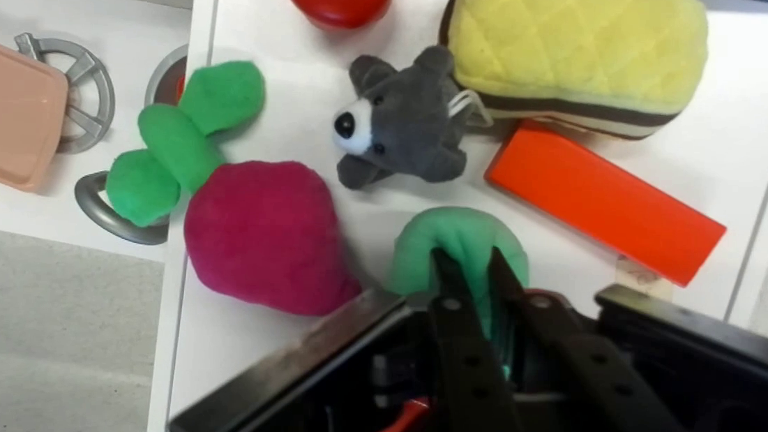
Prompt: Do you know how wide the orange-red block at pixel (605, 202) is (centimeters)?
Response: about 2.9 cm

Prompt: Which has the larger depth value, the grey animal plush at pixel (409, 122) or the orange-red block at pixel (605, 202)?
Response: the orange-red block

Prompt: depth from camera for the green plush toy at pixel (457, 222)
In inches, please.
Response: about 7.1 in

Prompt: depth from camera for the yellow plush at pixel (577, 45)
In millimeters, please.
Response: about 162 mm

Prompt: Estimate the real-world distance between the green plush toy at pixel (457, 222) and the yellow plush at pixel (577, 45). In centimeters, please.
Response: about 6.9 cm

